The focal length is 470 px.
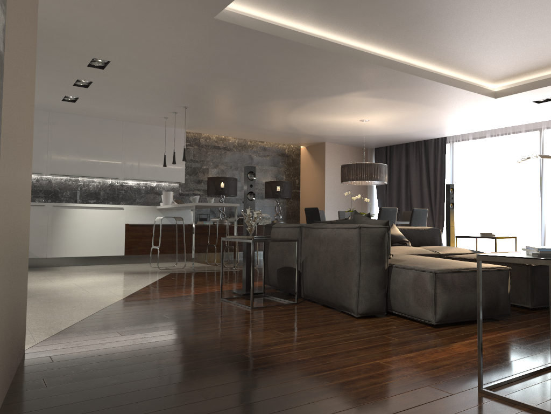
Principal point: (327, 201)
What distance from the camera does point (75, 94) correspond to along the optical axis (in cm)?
669

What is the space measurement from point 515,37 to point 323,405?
4.57 metres

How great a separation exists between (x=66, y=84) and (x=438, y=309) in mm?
5648

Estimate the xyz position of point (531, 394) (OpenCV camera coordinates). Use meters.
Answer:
(0.83, 0.78, 1.92)

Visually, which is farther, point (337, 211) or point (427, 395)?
point (337, 211)

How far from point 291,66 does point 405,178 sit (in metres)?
5.70

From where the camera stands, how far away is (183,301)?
4210 millimetres

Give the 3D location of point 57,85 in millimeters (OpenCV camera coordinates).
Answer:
(-3579, -1541, 6285)

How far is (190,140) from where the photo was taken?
31.2ft

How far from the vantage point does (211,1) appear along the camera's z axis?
3.87 metres

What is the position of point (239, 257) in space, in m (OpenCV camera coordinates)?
(-1.74, 1.08, 9.32)

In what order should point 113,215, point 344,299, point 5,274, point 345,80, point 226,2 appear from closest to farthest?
point 5,274, point 344,299, point 226,2, point 345,80, point 113,215

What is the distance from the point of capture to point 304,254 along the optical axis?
13.9ft

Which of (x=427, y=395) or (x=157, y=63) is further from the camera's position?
(x=157, y=63)

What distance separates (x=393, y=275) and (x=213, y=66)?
335 centimetres

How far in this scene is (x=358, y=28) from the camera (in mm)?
4828

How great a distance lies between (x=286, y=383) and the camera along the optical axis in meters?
2.04

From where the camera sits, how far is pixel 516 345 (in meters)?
2.71

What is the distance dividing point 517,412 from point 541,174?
25.0 ft

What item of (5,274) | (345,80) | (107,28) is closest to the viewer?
(5,274)

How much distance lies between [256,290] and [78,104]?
4.60 m

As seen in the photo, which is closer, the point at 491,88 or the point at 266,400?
the point at 266,400

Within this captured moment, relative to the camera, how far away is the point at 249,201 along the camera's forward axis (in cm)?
473
